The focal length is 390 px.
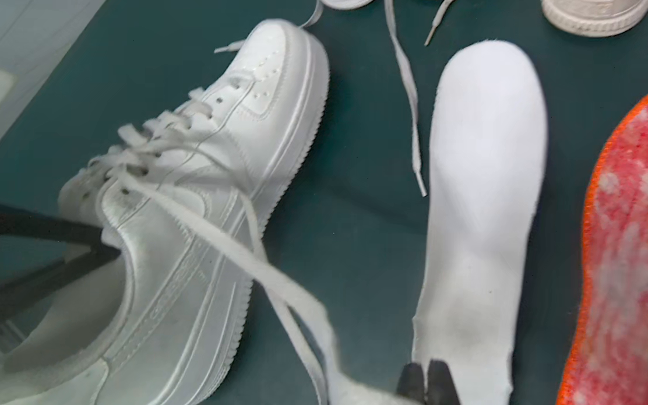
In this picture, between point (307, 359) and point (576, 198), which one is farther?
point (307, 359)

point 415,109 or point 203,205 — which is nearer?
point 203,205

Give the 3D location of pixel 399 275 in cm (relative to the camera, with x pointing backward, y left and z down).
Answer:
(-27.8, -5.5, 4.8)

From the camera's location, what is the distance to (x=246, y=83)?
11.39 inches

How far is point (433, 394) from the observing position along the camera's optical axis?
0.082 m

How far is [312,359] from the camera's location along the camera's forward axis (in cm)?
29.2

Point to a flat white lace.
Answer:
(271, 283)

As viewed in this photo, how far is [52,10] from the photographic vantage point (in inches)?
23.12

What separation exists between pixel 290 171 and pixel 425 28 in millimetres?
170

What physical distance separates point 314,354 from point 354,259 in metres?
0.066

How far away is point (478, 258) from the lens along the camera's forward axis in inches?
9.28

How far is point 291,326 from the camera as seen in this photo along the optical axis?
307mm

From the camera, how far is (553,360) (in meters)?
0.216

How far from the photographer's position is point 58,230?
0.878ft

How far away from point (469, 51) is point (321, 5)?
0.184 m

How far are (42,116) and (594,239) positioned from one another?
24.40 inches

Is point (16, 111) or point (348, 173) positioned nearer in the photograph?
point (348, 173)

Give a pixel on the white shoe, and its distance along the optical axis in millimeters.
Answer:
(210,161), 271 millimeters

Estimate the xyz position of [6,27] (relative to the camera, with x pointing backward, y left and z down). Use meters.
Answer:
(-0.565, 0.375, -0.203)
